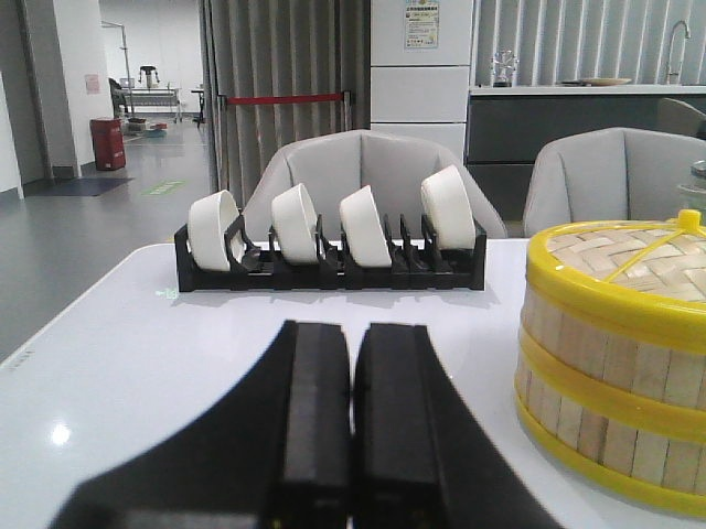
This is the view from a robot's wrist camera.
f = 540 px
Query: Which is closer to where the photo was taken from, the point at [400, 439] or the point at [203, 338]? Answer in JSON.
Result: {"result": "point at [400, 439]"}
Query: how far apart the point at [203, 338] and the point at [79, 506]
(in cm) Answer in JSON.
Result: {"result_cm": 54.1}
Query: Which of these two is further from the camera: the point at [466, 173], the point at [599, 439]? Answer in JSON.
Result: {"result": "point at [466, 173]"}
Query: What's the depth of the point at [624, 272] in this frame (cm)? Answer in JSON.
Result: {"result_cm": 36.3}
Query: Which one is more in the foreground, the point at [55, 324] or the point at [79, 506]? Answer in JSON.
Result: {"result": "point at [79, 506]"}
Query: How far is the point at [466, 173] from the point at [599, 439] (cm)? Answer in JSON.
Result: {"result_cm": 70.8}
